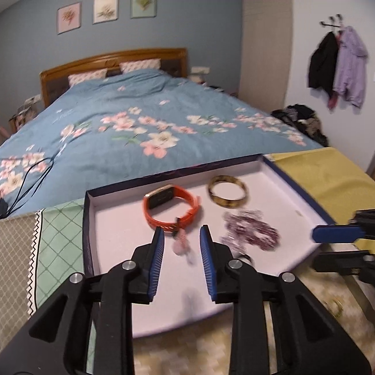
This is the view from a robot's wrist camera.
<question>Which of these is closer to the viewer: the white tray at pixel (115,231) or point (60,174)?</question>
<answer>white tray at pixel (115,231)</answer>
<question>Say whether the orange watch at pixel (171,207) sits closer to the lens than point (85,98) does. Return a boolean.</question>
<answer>true</answer>
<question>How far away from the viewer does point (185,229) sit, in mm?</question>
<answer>207</answer>
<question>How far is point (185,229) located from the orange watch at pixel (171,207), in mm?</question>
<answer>39</answer>
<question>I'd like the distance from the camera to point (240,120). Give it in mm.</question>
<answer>803</answer>
